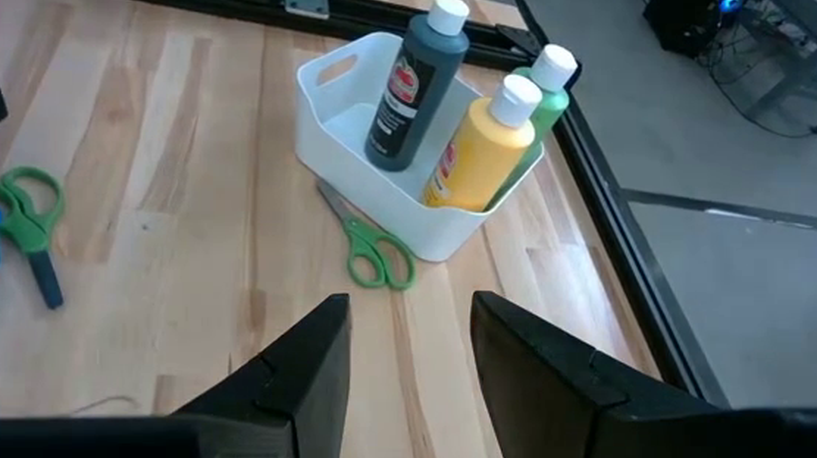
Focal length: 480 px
How far to go forward till I'm level with the yellow bottle at x=492, y=137 in centimeters? Use a full sentence.
The approach-axis offset between the TCP and the yellow bottle at x=492, y=137 is 21.6 cm.
If I wanted my jaws lined up with the green bottle at x=551, y=71, how far would I slide sideways in centimeters? Use a full sentence.
Laterally, the green bottle at x=551, y=71 lies away from the gripper tips by 11.6 cm right.
If the end effector travels 18 cm straight along where it's pointed, does it stop short of the green bottle at x=551, y=71?
yes
how far left-right is the yellow bottle at x=492, y=137 relative to the hand
[centimeters] Use a full sentence.
To line the gripper up with the yellow bottle at x=492, y=137, it needs to move 6.5 cm right.
From the wrist cam's point of view, where is the white bin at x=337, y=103 relative to the gripper's aim, horizontally and vertically in centimeters? Use a full sentence.
The alignment correction needed for the white bin in the gripper's own frame is 4.8 cm left and 1.6 cm up.
Along the gripper's pointing direction, would the white bin lie beyond a 53 cm advance?
no
